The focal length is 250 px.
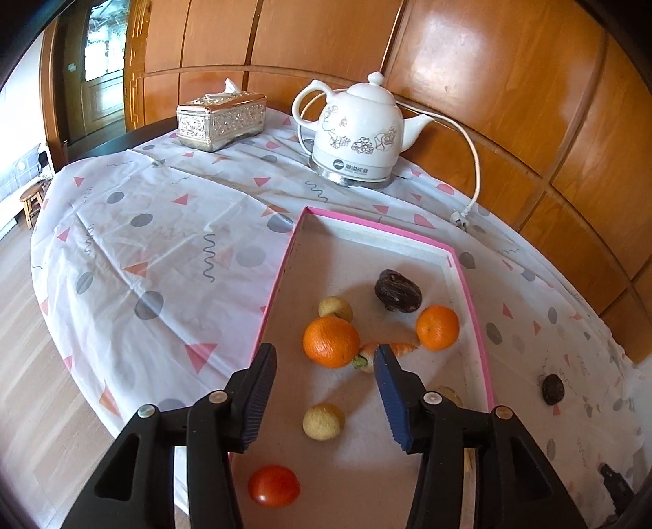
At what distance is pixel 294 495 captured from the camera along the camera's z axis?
10.2 cm

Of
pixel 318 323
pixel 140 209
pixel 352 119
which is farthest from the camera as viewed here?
pixel 352 119

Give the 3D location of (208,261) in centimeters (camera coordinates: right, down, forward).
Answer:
(-11.3, -2.2, 22.7)

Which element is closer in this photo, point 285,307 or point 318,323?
point 318,323

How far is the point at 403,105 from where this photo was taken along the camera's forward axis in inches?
15.19

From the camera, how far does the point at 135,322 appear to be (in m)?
0.17

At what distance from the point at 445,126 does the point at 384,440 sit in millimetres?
503

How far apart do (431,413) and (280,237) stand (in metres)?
0.24

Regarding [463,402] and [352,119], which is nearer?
[463,402]

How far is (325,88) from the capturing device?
31.4 cm

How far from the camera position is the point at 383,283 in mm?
216

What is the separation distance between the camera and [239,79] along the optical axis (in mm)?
496

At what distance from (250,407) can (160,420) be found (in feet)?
0.11

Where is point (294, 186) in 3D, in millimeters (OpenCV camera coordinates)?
(-42, -137, 338)

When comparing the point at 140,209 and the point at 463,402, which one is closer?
the point at 463,402

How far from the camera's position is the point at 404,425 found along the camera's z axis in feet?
0.22

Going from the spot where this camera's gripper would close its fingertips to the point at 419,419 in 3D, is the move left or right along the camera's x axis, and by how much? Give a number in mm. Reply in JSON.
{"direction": "right", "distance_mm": 31}

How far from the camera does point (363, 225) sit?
272 millimetres

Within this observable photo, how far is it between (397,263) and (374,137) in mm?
199

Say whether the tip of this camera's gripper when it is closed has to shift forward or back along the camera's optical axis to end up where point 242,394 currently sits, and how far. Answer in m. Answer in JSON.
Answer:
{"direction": "back", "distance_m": 0.054}

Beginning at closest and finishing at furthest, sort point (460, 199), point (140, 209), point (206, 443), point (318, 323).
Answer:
point (206, 443) < point (318, 323) < point (140, 209) < point (460, 199)

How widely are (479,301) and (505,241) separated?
22.2cm

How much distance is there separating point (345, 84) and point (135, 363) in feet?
1.94

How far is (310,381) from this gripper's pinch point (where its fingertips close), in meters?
0.06

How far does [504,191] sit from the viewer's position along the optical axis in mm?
376

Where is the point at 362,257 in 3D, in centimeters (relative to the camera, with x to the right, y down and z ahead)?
(4.2, -2.7, 26.8)

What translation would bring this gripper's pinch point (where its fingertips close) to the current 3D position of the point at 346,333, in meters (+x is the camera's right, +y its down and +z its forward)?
(0.015, -0.002, 0.031)
